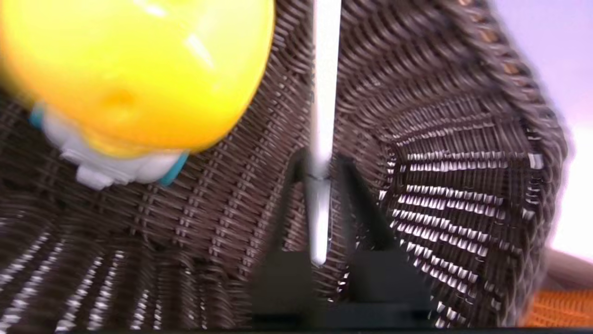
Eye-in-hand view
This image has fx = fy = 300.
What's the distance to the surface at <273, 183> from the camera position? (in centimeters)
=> Approx. 18.3 centimeters.
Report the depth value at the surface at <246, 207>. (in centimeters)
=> Approx. 17.6 centimeters.
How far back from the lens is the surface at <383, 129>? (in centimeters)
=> Approx. 20.5 centimeters.
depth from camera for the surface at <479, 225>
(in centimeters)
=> Approx. 17.2 centimeters.
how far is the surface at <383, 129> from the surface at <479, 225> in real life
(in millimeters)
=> Approx. 83 millimeters.
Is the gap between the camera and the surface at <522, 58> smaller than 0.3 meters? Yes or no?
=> Yes.
